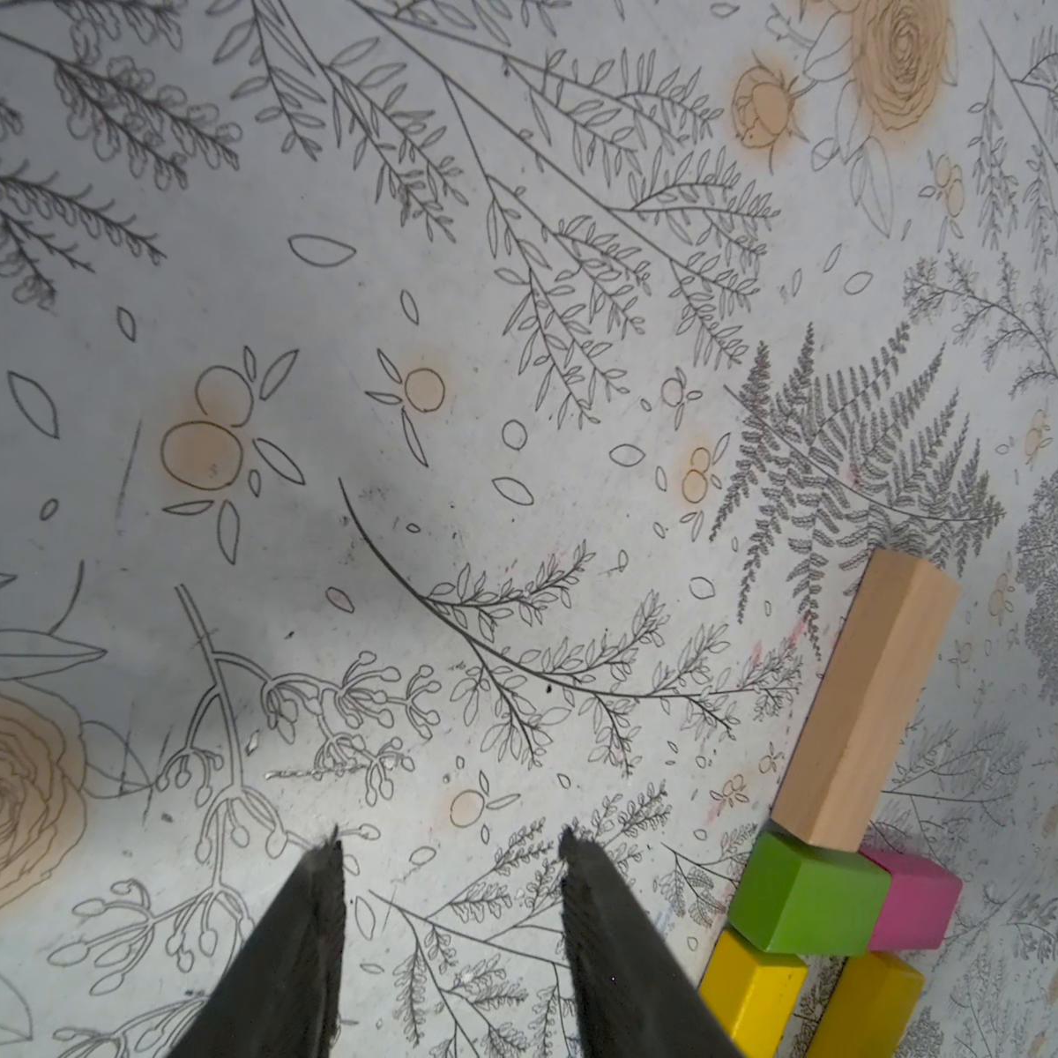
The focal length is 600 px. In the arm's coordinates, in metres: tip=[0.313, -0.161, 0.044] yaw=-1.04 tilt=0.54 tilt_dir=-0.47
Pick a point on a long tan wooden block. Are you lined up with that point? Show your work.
Long tan wooden block: pixel (906, 597)
Spot straight below the gripper: (371, 763)
Offset right in the picture ~ 0.162 m
Offset up in the picture ~ 0.016 m
Picture right, in the arm's axes = (cos(yaw), sin(yaw)) = (cos(-1.04), sin(-1.04)) = (0.506, -0.862)
Picture up, in the arm's axes = (-sin(yaw), cos(yaw)) = (0.862, 0.506)
Move = offset right * picture right + offset up * picture up = 0.162 * (0.506, -0.862) + 0.016 * (0.862, 0.506) = (0.096, -0.132) m
Target = tip + move = (0.313, -0.161) + (0.096, -0.132) = (0.409, -0.293) m
Length of the move = sqrt(0.096**2 + (-0.132)**2) = 0.163 m
Lined up (within 0.02 m)? 0.163 >= 0.02, so no
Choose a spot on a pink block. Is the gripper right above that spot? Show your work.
Pink block: pixel (924, 890)
Spot straight below the gripper: (371, 763)
Offset right in the picture ~ 0.210 m
Offset up in the picture ~ -0.099 m
Picture right, in the arm's axes = (cos(yaw), sin(yaw)) = (cos(-1.04), sin(-1.04)) = (0.506, -0.862)
Picture up, in the arm's axes = (-sin(yaw), cos(yaw)) = (0.862, 0.506)
Move = offset right * picture right + offset up * picture up = 0.210 * (0.506, -0.862) + (-0.099) * (0.862, 0.506) = (0.021, -0.231) m
Target = tip + move = (0.313, -0.161) + (0.021, -0.231) = (0.334, -0.392) m
Length of the move = sqrt(0.021**2 + (-0.231)**2) = 0.232 m
Lined up (within 0.02 m)? 0.232 >= 0.02, so no
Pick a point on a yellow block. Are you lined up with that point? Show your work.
Yellow block: pixel (754, 982)
Spot straight below the gripper: (371, 763)
Offset right in the picture ~ 0.118 m
Offset up in the picture ~ -0.096 m
Picture right, in the arm's axes = (cos(yaw), sin(yaw)) = (cos(-1.04), sin(-1.04)) = (0.506, -0.862)
Picture up, in the arm's axes = (-sin(yaw), cos(yaw)) = (0.862, 0.506)
Move = offset right * picture right + offset up * picture up = 0.118 * (0.506, -0.862) + (-0.096) * (0.862, 0.506) = (-0.023, -0.150) m
Target = tip + move = (0.313, -0.161) + (-0.023, -0.150) = (0.290, -0.311) m
Length of the move = sqrt((-0.023)**2 + (-0.150)**2) = 0.152 m
Lined up (within 0.02 m)? 0.152 >= 0.02, so no
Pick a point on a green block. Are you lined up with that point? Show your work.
Green block: pixel (807, 905)
Spot straight below the gripper: (371, 763)
Offset right in the picture ~ 0.135 m
Offset up in the picture ~ -0.075 m
Picture right, in the arm's axes = (cos(yaw), sin(yaw)) = (cos(-1.04), sin(-1.04)) = (0.506, -0.862)
Picture up, in the arm's axes = (-sin(yaw), cos(yaw)) = (0.862, 0.506)
Move = offset right * picture right + offset up * picture up = 0.135 * (0.506, -0.862) + (-0.075) * (0.862, 0.506) = (0.004, -0.154) m
Target = tip + move = (0.313, -0.161) + (0.004, -0.154) = (0.317, -0.315) m
Length of the move = sqrt(0.004**2 + (-0.154)**2) = 0.154 m
Lined up (within 0.02 m)? 0.154 >= 0.02, so no
